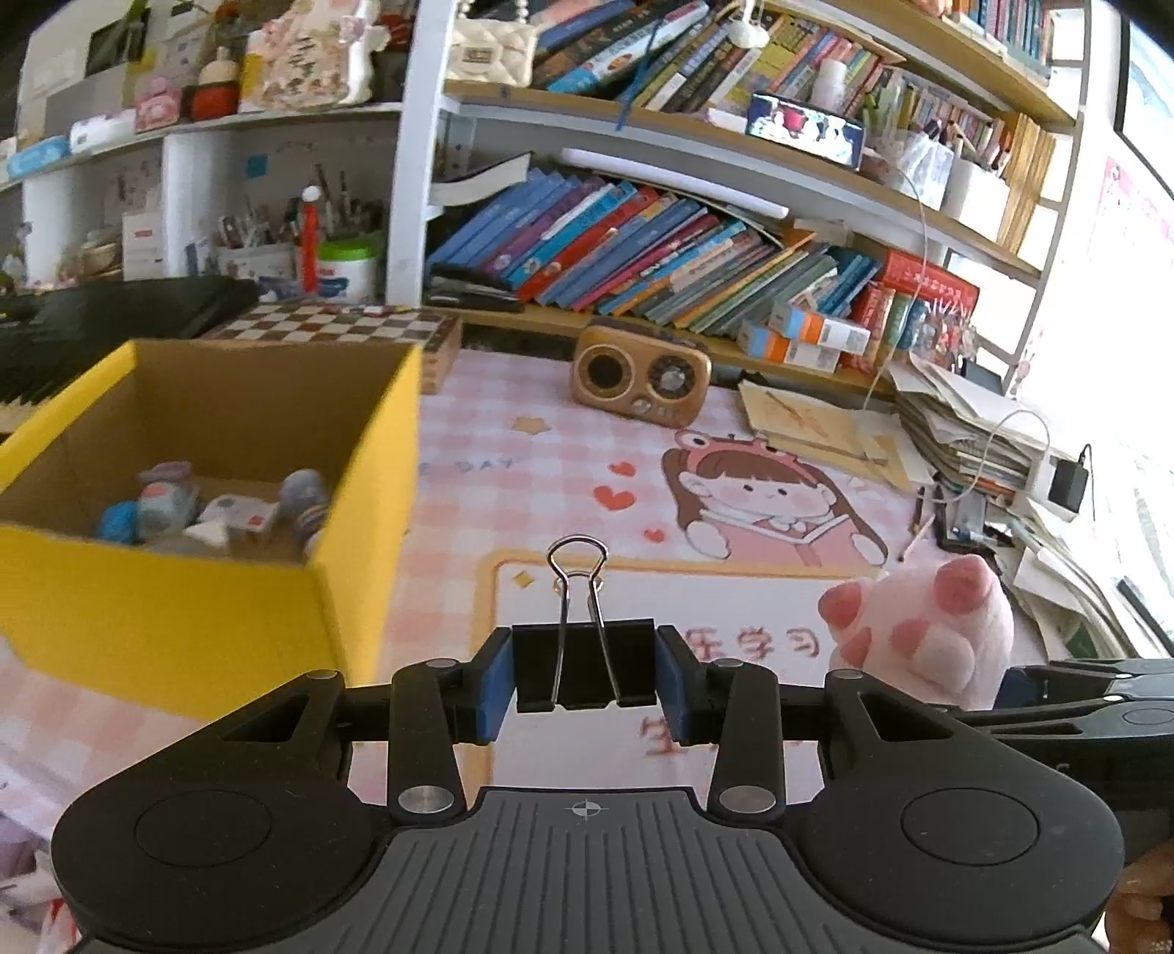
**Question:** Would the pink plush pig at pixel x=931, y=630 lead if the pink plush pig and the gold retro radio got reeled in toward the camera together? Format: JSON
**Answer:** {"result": "yes"}

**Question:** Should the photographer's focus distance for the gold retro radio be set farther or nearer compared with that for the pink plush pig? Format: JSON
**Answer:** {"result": "farther"}

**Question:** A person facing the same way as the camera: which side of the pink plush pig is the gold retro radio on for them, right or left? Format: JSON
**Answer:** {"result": "left"}

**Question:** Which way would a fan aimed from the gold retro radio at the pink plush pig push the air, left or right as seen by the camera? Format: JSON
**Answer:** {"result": "right"}

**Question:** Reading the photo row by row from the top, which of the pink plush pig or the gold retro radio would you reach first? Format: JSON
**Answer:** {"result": "the gold retro radio"}

